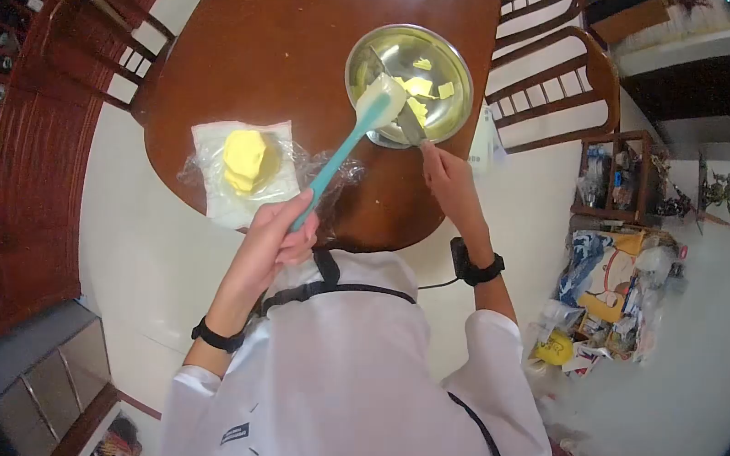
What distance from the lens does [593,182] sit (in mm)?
1393

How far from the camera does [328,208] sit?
0.599m

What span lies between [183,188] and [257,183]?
0.678 feet

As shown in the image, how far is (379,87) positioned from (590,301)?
5.854 feet

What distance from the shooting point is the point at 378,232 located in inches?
25.15

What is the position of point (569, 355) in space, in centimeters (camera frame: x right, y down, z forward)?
(140.1, 91.3, 141.4)

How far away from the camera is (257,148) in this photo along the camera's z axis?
491mm

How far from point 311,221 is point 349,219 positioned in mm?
311

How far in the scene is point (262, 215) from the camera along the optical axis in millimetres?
295

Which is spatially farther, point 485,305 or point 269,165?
point 269,165

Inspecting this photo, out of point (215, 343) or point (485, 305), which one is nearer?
point (215, 343)

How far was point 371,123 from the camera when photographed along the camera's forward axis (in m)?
0.333

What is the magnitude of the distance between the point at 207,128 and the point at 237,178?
0.165 m

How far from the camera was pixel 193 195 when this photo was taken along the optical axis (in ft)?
1.846

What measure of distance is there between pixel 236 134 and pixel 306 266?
289 millimetres

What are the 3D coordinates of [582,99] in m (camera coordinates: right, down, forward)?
(0.626, -0.358, 0.560)

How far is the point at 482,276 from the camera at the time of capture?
1.263 feet

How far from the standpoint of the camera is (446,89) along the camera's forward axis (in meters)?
0.545

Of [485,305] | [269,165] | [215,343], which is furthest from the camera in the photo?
[269,165]

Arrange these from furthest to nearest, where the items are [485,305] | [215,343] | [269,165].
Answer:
[269,165] → [485,305] → [215,343]

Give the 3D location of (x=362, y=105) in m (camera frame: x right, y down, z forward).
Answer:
(-0.004, -0.155, 0.333)

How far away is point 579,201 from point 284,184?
6.114 ft
